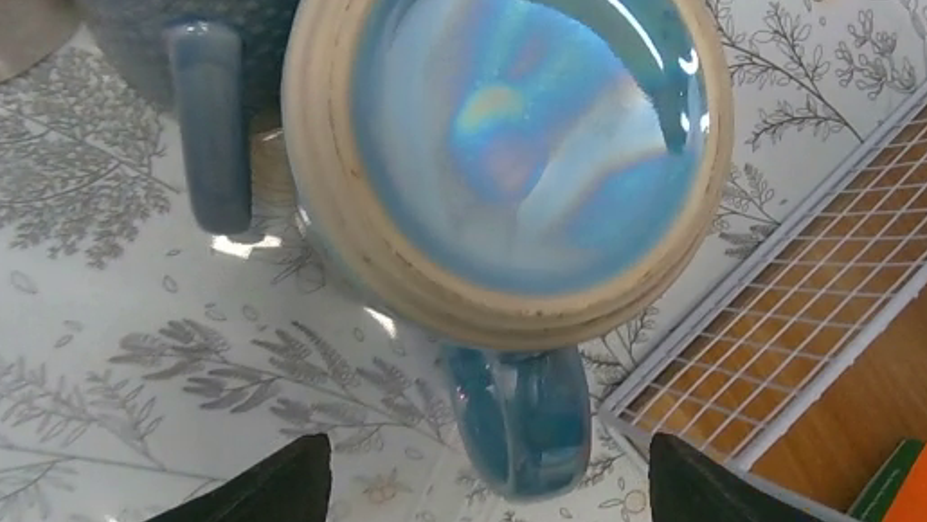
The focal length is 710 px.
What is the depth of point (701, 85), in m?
0.13
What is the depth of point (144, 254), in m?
0.21
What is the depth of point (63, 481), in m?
0.21
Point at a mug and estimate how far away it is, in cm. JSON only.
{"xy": [506, 116], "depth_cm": 11.8}
